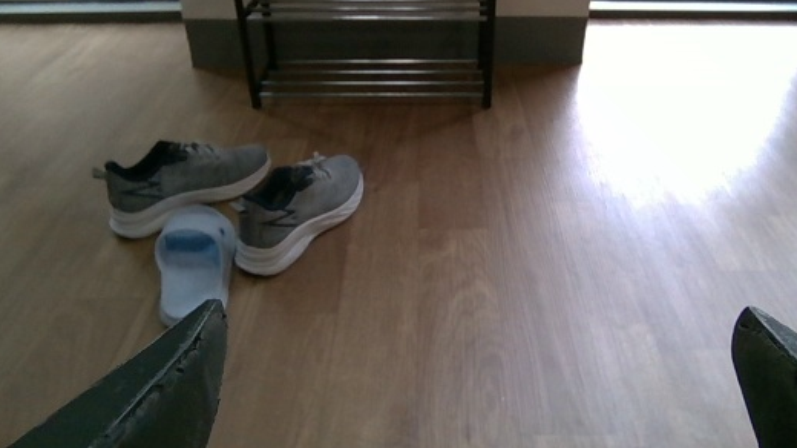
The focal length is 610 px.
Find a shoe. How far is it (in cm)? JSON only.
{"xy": [310, 197], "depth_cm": 86.3}
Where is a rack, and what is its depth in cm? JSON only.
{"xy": [463, 77], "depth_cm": 137.8}
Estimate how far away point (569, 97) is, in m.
1.352
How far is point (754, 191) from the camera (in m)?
1.029
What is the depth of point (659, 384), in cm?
69.5
